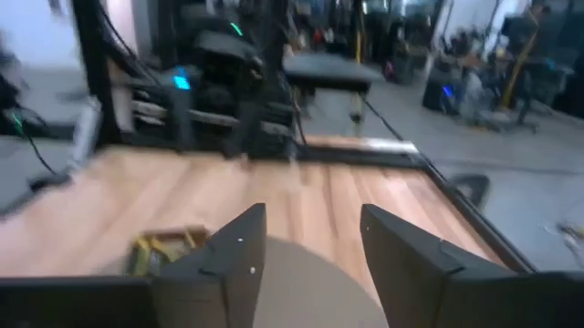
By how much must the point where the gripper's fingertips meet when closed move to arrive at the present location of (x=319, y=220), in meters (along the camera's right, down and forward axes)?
(0.038, 0.071, 0.371)

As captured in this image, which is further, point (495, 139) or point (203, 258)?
point (495, 139)

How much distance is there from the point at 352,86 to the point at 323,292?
0.803m

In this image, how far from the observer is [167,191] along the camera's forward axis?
1.703 feet

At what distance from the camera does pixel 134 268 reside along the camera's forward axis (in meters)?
0.277

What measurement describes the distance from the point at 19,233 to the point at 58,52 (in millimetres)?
4879

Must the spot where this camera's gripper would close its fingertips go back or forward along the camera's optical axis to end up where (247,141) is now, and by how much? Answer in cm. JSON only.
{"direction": "forward", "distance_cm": 21.9}

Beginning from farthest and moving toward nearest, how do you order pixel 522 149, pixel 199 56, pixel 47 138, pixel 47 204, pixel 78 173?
pixel 522 149 → pixel 47 138 → pixel 78 173 → pixel 47 204 → pixel 199 56

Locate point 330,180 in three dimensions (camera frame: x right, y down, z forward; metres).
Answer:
(0.084, 0.031, 0.607)

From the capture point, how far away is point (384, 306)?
0.288ft

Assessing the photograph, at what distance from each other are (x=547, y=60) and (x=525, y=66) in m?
0.272

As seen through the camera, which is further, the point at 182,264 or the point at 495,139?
the point at 495,139

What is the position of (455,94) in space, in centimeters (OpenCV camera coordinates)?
(247.3, -106.6, 437.1)

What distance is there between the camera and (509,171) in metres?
2.842

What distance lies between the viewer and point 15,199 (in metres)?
0.463

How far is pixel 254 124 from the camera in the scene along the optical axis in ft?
1.072

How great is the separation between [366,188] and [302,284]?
0.949 feet

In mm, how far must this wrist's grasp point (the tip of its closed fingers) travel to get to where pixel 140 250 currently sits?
256

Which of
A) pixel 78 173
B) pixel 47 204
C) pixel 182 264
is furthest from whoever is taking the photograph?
pixel 78 173

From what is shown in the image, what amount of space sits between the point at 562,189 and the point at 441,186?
9.446ft

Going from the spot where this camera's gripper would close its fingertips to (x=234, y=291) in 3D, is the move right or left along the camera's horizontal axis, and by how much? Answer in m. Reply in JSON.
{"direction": "left", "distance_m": 0.022}

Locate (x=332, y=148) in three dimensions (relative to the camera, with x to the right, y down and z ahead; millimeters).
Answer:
(105, -41, 722)

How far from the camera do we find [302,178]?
23.95 inches

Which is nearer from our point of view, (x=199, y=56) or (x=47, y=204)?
(x=199, y=56)

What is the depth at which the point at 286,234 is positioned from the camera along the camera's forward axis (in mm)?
443

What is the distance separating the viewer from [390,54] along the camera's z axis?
4.985m

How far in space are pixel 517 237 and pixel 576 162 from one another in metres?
2.160
